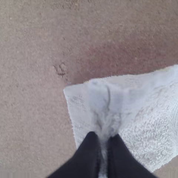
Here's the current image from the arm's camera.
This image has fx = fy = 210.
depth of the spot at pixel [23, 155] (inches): 8.1
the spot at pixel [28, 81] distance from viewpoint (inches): 7.7
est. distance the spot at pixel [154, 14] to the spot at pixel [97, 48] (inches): 2.9
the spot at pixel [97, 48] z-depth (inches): 7.8
